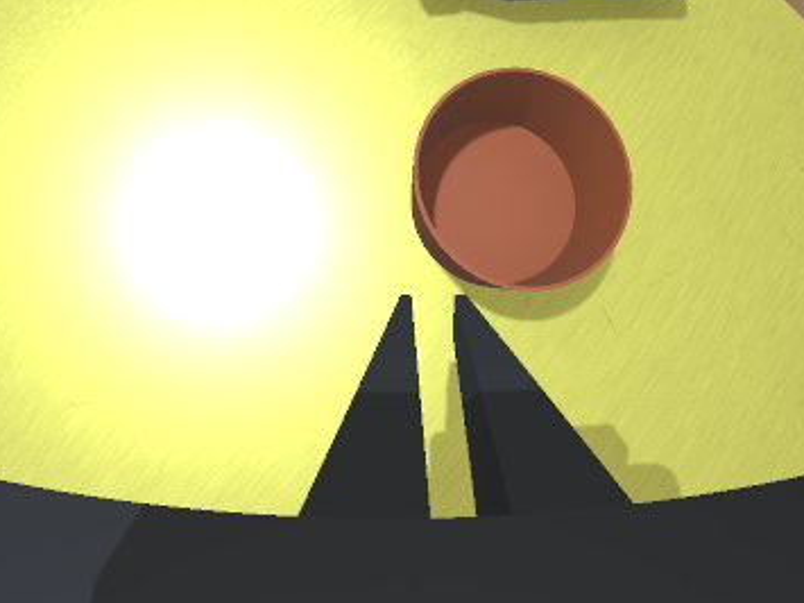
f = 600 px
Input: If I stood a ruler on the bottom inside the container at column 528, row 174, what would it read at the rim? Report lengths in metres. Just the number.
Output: 0.04
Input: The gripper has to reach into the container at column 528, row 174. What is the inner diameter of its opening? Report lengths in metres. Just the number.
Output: 0.08
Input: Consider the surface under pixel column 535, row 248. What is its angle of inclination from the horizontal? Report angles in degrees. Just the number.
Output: 0
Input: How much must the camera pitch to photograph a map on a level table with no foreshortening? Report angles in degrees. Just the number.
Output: 6
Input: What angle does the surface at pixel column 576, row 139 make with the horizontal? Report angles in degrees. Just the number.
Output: 85
